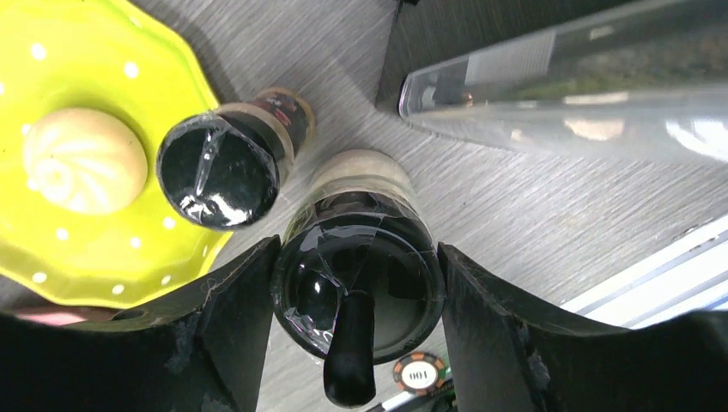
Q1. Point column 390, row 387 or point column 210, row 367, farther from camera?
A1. point column 390, row 387

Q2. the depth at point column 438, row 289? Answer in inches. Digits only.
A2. 4.8

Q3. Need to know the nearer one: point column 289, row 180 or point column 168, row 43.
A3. point column 168, row 43

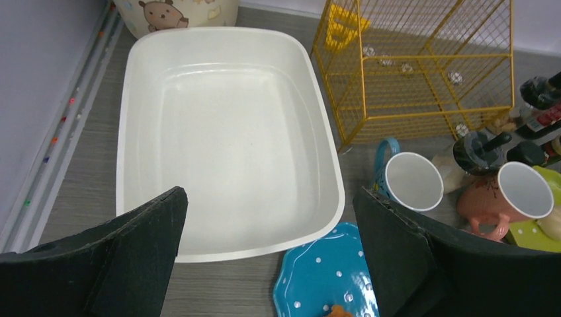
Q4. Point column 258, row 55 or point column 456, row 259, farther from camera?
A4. point column 258, row 55

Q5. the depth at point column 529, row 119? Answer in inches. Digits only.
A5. 20.3

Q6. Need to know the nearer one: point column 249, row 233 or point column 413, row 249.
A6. point column 413, row 249

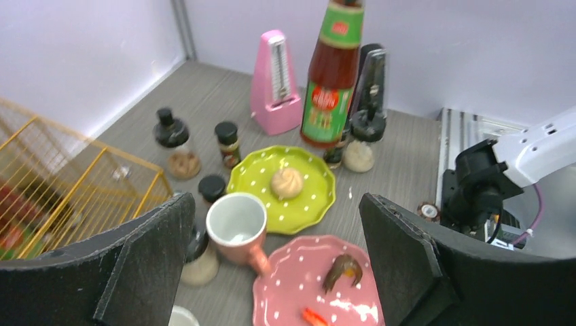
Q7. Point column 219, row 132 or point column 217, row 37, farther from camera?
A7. point column 217, row 37

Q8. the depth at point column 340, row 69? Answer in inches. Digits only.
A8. 11.3

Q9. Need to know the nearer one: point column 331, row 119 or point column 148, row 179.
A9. point column 331, row 119

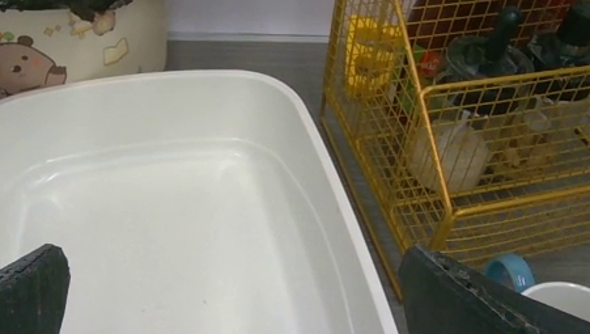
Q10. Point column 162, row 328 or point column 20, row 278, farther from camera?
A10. point column 162, row 328

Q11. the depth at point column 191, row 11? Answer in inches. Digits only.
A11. 25.7

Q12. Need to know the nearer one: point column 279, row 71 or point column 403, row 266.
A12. point column 403, row 266

